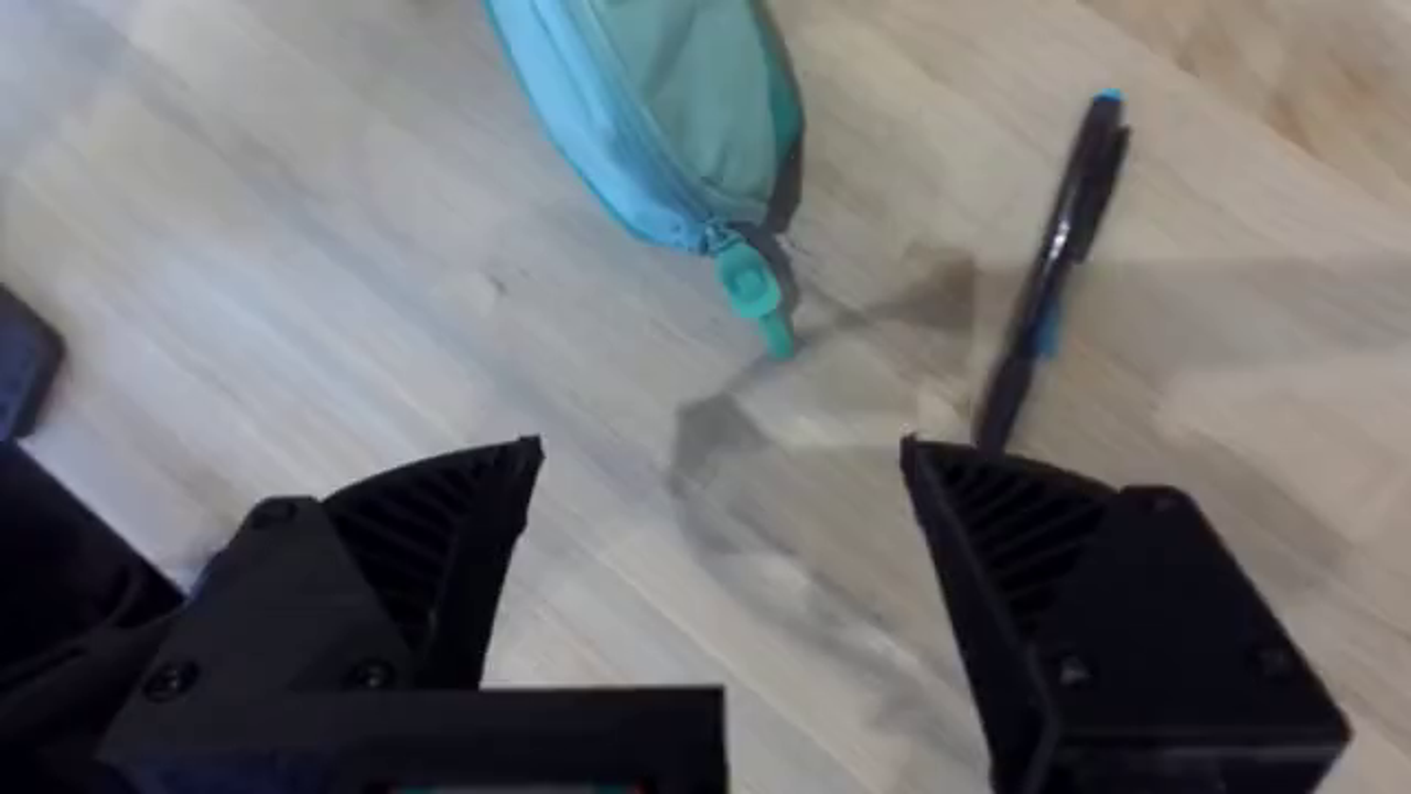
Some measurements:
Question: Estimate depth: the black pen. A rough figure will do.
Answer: Roughly 275 mm.

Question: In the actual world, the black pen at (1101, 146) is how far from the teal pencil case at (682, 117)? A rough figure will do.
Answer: Roughly 145 mm.

